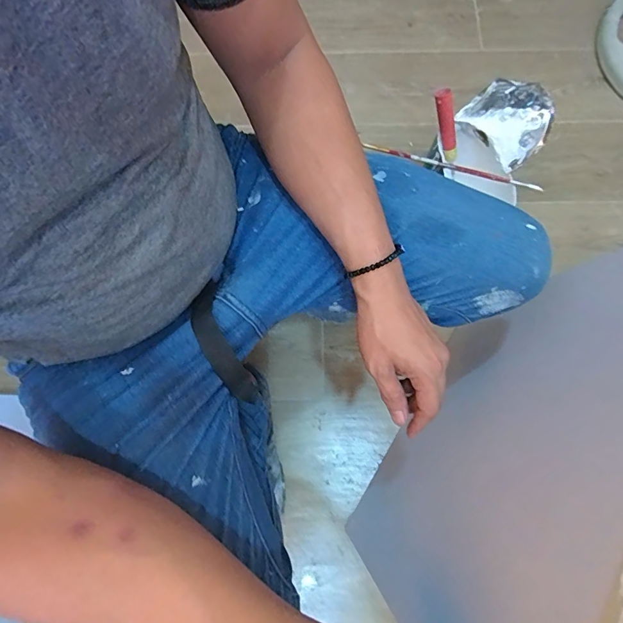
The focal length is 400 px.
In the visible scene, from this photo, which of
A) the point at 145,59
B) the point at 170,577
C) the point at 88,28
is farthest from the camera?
the point at 170,577

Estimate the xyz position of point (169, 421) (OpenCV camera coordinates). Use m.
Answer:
(-0.127, 0.098, 0.357)

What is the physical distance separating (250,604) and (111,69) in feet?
1.07

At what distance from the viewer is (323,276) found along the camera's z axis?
1.390ft

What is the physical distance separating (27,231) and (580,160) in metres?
1.04

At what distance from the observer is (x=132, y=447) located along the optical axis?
0.34 metres

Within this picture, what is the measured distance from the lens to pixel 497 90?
63.4cm

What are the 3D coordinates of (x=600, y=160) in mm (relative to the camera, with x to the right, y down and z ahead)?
(637, -333, 883)

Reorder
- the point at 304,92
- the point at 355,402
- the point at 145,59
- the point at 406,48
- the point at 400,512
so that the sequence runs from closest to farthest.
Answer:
the point at 145,59 → the point at 304,92 → the point at 400,512 → the point at 355,402 → the point at 406,48

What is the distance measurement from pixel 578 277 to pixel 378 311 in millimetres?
316

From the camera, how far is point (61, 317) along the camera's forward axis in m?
0.29

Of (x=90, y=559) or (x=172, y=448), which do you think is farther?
(x=172, y=448)

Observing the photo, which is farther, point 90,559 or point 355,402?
point 355,402

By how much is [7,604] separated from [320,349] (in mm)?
592

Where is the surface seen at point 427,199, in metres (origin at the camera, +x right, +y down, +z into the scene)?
(0.120, -0.117, 0.415)

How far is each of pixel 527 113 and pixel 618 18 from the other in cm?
64.1

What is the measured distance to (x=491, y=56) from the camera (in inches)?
37.21

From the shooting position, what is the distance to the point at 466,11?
0.99 m

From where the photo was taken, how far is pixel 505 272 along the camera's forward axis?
413mm

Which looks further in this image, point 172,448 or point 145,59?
point 172,448

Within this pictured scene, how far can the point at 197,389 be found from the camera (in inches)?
14.78

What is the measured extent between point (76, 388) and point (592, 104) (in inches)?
45.60

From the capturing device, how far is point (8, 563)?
23.4cm
